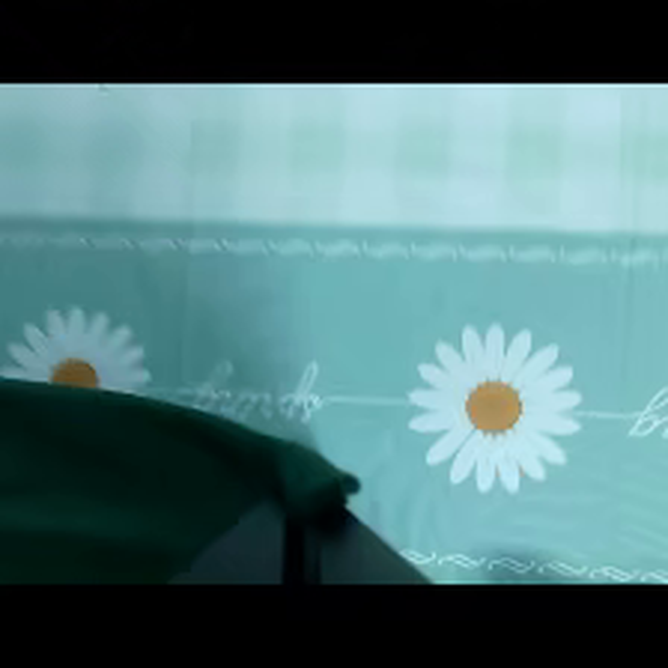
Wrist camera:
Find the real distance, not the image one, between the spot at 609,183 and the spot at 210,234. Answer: about 30.1 cm
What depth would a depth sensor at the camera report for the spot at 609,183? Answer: about 50.3 cm
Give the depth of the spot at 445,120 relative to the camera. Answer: about 52.3 cm
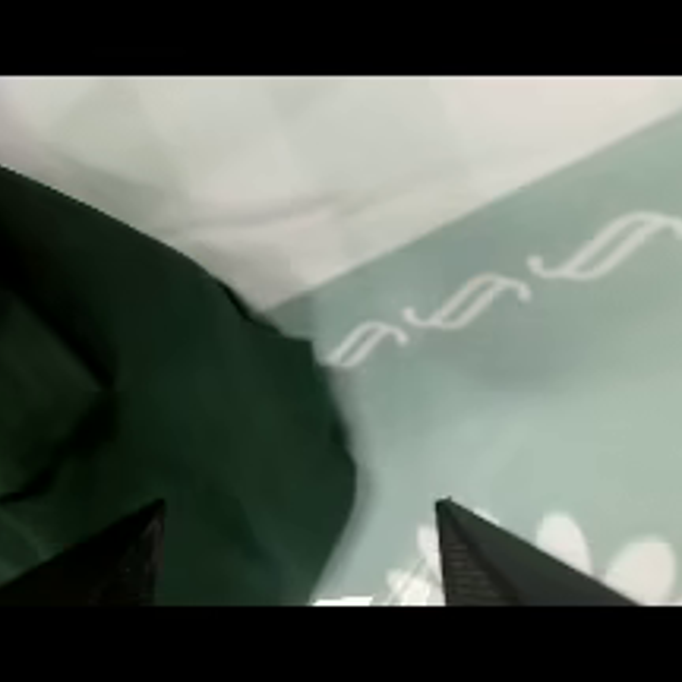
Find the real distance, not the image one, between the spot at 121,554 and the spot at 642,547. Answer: about 12.5 cm
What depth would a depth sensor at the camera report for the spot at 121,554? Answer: about 15.3 cm
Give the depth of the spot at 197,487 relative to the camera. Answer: about 24.4 cm
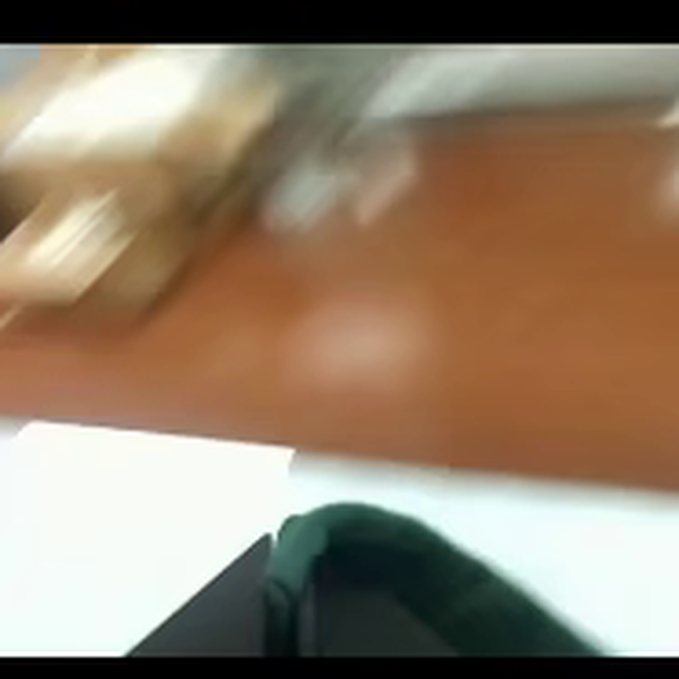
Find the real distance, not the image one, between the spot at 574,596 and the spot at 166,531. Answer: about 34.4 cm
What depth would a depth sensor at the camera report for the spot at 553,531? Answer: about 63.7 cm
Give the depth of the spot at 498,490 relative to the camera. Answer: about 67.1 cm
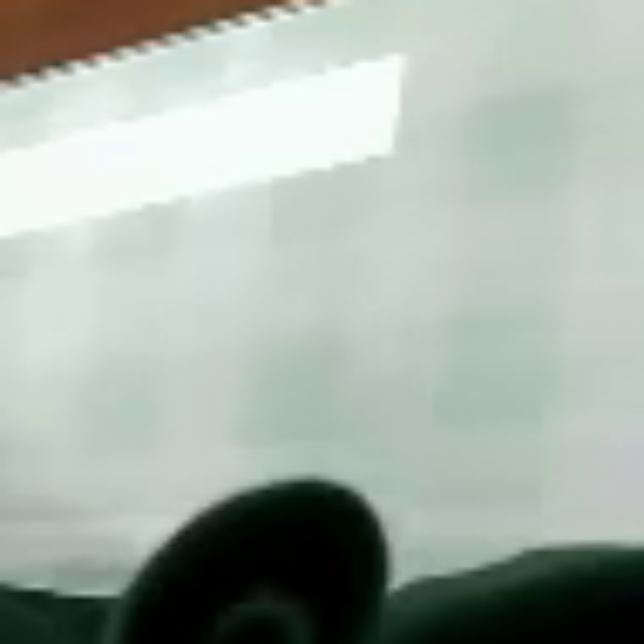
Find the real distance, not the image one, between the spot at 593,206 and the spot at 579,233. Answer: about 1.0 cm
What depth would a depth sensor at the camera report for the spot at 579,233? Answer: about 50.9 cm
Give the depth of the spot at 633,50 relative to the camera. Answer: about 52.7 cm
